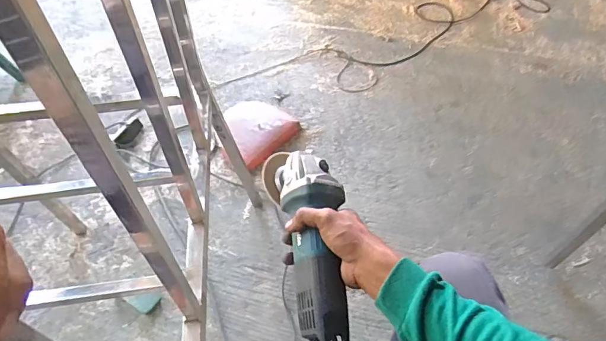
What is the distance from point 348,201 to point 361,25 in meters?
0.870

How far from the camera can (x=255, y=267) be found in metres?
1.130

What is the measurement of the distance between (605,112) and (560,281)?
2.332 feet

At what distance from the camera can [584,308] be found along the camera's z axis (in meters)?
0.988

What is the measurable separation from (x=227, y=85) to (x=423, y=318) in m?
1.363

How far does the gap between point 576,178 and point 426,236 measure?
1.742 feet

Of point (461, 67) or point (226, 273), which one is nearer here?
point (226, 273)

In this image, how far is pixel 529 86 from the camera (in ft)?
4.767

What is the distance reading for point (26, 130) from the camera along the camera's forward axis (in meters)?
1.536

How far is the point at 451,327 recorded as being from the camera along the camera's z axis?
39.2 centimetres

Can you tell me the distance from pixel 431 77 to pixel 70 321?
1371 mm

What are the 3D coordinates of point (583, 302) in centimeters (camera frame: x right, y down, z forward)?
(71.1, 33.4, 99.2)

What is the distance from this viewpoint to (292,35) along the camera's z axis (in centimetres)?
176.2

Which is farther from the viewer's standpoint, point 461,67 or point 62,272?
point 461,67

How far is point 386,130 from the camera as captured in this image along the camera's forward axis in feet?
4.551

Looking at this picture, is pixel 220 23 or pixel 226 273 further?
pixel 220 23

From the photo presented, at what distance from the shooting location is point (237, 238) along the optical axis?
1189mm

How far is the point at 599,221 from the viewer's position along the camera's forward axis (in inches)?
32.73

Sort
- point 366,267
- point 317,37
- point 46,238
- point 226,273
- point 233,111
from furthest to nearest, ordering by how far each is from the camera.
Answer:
1. point 317,37
2. point 233,111
3. point 46,238
4. point 226,273
5. point 366,267

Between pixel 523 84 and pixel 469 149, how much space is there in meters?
0.354

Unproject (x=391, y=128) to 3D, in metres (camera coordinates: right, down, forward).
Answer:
(0.302, -0.141, 1.388)

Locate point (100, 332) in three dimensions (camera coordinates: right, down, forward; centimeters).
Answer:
(-50.0, 40.4, 108.0)

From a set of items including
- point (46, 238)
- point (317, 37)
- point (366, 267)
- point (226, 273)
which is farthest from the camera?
point (317, 37)
